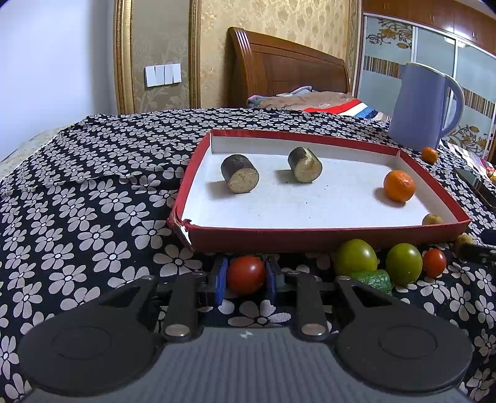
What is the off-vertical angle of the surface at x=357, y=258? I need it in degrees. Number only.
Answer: 60
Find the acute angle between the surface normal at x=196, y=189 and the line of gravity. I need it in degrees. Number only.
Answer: 69
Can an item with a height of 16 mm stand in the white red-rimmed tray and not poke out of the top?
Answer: Yes
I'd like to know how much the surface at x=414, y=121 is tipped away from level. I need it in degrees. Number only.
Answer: 81
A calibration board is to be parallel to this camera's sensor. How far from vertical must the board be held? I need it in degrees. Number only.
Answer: 35
